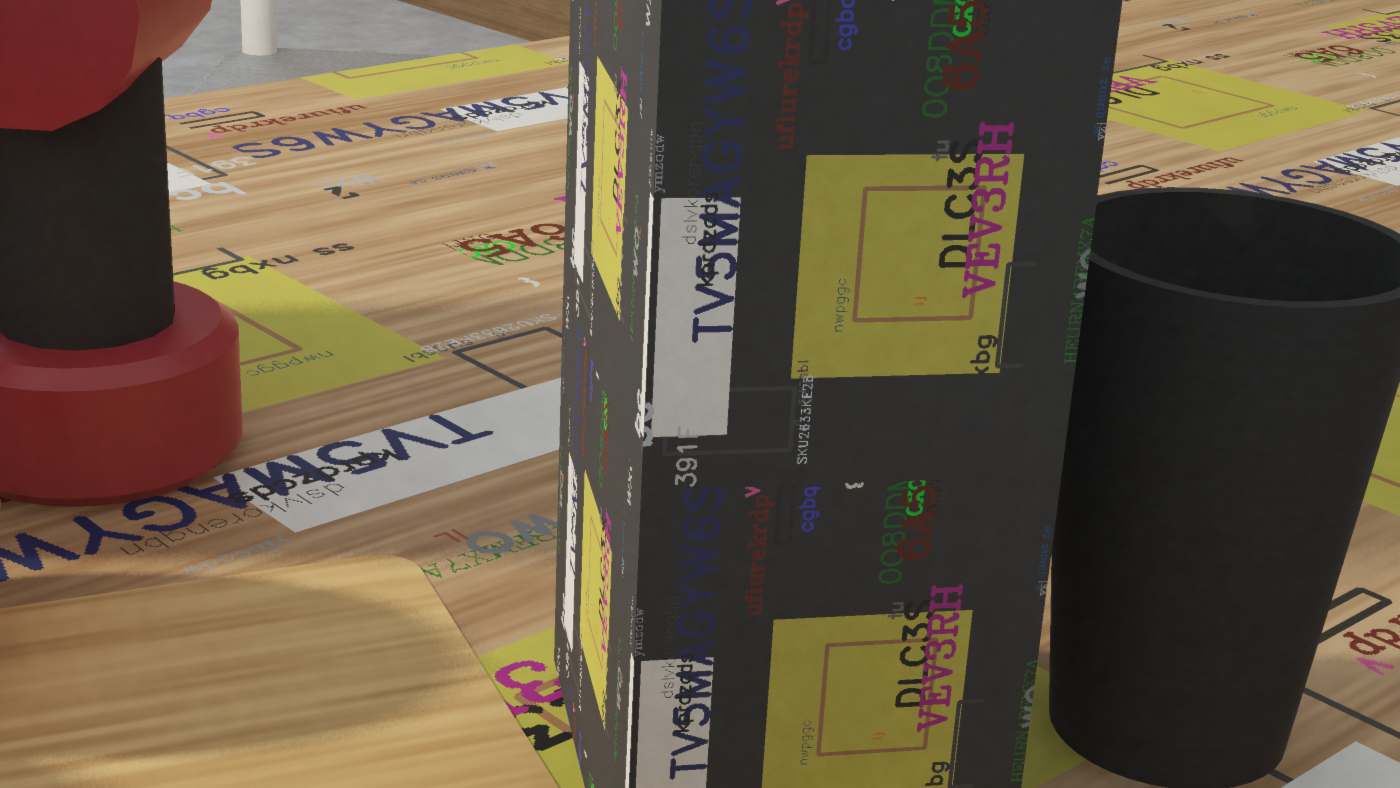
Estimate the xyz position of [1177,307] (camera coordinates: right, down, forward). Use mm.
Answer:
(82, -15, 357)

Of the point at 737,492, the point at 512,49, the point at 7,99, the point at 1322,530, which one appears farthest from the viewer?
the point at 512,49

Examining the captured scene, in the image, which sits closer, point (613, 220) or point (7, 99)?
point (613, 220)

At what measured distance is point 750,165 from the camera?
0.979 feet

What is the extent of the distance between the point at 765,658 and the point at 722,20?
103 millimetres

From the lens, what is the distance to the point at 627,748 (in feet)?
1.104

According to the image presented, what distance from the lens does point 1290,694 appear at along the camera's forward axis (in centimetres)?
39.9

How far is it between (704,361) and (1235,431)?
4.25 inches

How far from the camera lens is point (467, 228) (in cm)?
68.9

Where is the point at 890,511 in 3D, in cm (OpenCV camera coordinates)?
(3.0, 1.8, 32.5)

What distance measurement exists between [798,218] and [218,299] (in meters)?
0.351

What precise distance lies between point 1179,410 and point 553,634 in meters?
0.148

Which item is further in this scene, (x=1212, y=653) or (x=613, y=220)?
(x=1212, y=653)

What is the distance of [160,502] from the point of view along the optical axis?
0.493m

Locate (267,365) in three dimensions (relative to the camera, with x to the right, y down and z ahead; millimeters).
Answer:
(-119, -8, 573)

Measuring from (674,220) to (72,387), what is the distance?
224mm

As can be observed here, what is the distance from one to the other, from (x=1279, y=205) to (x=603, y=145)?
0.475ft

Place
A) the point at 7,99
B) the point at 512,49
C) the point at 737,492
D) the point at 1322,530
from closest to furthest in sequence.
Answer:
the point at 737,492 → the point at 1322,530 → the point at 7,99 → the point at 512,49

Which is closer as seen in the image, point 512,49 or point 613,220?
point 613,220

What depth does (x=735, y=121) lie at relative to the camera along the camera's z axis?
0.969 ft

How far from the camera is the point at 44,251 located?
47.6cm

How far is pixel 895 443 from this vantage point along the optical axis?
12.63 inches

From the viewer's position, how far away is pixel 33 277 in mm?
478
